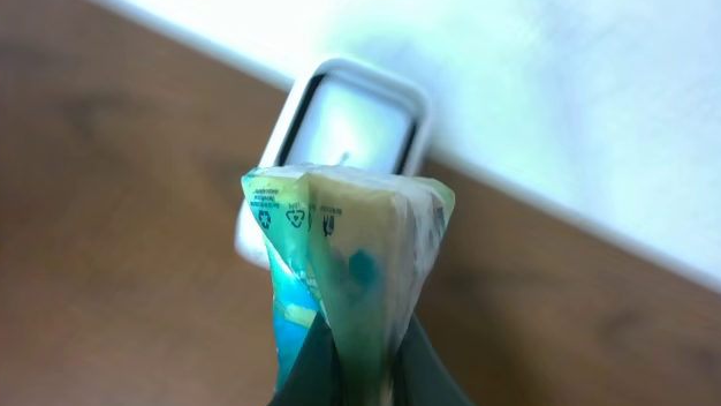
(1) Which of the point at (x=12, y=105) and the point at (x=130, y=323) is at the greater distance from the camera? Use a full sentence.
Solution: Looking at the point at (x=12, y=105) and the point at (x=130, y=323), the one further back is the point at (x=12, y=105).
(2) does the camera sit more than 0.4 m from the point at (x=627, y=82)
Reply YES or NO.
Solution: NO
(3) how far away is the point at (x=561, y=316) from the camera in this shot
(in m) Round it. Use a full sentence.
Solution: From where the picture was taken, the point at (x=561, y=316) is about 0.30 m away.
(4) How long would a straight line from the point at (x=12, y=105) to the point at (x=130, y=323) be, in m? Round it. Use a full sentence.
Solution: Going straight from the point at (x=12, y=105) to the point at (x=130, y=323) covers 0.18 m.
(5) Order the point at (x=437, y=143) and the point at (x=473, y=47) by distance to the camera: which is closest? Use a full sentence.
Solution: Of the point at (x=437, y=143) and the point at (x=473, y=47), the lower depth value goes to the point at (x=473, y=47).
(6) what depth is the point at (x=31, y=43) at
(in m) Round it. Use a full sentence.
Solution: From the look of it, the point at (x=31, y=43) is 0.28 m from the camera.
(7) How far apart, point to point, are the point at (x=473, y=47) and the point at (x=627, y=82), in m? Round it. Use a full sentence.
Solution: The distance separating the point at (x=473, y=47) and the point at (x=627, y=82) is roughly 0.10 m.
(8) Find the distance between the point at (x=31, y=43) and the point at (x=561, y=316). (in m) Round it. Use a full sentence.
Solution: distance from the point at (x=31, y=43) to the point at (x=561, y=316) is roughly 0.47 m
